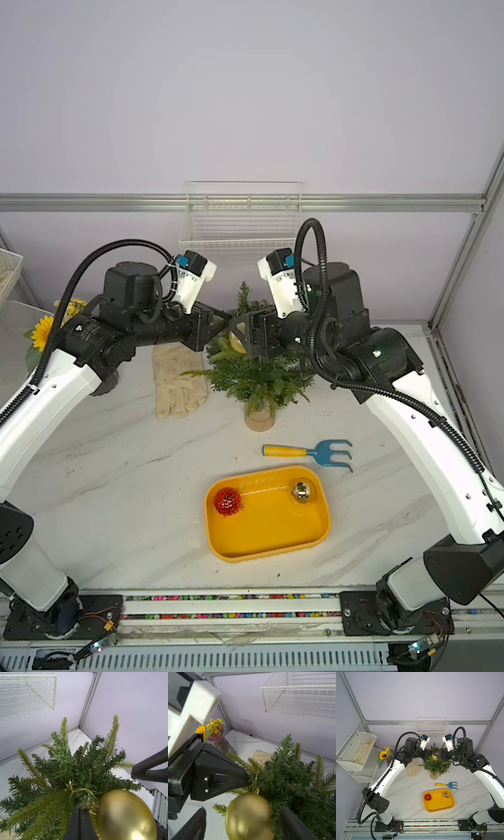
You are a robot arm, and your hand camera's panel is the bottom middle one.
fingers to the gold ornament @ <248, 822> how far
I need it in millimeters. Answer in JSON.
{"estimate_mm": 14}
